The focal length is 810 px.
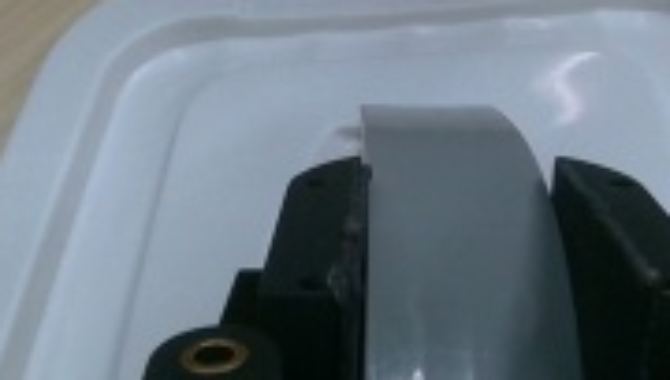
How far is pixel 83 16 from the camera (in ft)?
0.66

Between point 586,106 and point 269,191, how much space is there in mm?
75

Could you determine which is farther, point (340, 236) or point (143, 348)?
point (143, 348)

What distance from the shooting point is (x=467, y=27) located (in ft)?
0.65

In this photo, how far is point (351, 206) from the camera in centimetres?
9.3

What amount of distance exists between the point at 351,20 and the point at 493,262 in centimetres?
12.1

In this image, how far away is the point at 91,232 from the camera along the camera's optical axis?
17.2 centimetres

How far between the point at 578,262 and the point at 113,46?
0.14m

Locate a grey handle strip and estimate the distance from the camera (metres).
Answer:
(463, 340), 0.085 metres

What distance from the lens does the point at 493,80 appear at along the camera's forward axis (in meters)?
0.19

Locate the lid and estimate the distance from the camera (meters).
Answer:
(161, 98), 0.193 meters

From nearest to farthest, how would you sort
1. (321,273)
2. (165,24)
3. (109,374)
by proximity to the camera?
(321,273) → (109,374) → (165,24)

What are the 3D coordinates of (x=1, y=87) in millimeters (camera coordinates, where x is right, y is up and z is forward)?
(-79, 25, 197)

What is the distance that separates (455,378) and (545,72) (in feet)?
0.40

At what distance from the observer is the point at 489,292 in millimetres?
89

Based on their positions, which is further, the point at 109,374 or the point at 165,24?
the point at 165,24

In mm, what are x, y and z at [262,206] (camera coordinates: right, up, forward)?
(-15, -3, 173)

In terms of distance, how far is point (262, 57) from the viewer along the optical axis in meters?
0.20

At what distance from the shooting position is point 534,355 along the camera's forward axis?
8.5 cm
